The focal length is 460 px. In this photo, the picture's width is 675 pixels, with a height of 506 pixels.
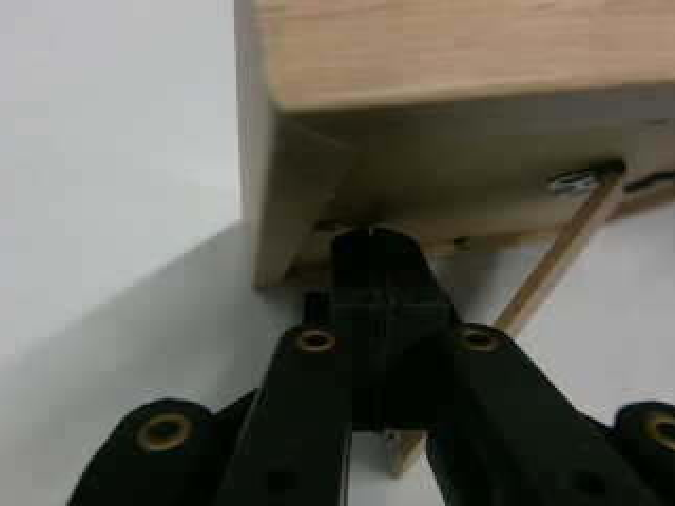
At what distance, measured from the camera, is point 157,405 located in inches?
2.47

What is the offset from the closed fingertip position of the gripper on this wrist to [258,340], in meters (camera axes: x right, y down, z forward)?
(-0.032, 0.025, 0.029)

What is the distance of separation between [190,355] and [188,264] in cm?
3.2

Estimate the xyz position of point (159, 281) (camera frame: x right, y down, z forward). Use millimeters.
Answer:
(-58, 9, 148)

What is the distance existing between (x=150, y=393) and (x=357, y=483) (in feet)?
0.20

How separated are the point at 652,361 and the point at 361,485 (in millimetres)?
104

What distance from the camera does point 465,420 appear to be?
0.213 ft

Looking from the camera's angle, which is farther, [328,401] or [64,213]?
[64,213]

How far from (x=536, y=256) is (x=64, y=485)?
6.45 inches

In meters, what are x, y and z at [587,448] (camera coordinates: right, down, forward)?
(0.029, 0.022, 0.053)

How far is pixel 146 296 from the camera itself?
0.475 feet

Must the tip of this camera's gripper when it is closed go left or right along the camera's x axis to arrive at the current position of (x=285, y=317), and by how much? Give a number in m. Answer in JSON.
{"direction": "left", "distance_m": 0.024}

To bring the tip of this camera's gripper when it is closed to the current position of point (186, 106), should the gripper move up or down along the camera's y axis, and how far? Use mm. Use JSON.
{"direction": "up", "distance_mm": 65}

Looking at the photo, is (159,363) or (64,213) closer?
(159,363)

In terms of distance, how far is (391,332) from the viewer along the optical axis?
8.0cm

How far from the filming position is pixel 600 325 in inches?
6.12

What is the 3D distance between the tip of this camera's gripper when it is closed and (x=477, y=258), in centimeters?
6.9

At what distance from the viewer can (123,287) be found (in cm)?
14.5

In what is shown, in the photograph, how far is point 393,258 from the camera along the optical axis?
9.4cm

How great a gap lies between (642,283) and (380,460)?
11.7cm

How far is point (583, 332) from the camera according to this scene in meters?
0.15

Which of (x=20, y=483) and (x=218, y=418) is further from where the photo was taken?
(x=20, y=483)

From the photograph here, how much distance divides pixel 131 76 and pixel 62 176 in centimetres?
6.2

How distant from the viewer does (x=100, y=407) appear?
0.410 ft

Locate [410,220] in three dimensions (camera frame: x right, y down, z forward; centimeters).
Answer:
(1.8, -0.8, 11.1)

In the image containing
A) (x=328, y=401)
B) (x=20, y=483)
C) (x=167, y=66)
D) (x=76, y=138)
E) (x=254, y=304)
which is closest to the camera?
(x=328, y=401)

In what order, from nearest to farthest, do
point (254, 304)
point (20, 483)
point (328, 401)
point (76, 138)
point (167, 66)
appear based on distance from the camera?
1. point (328, 401)
2. point (20, 483)
3. point (254, 304)
4. point (76, 138)
5. point (167, 66)
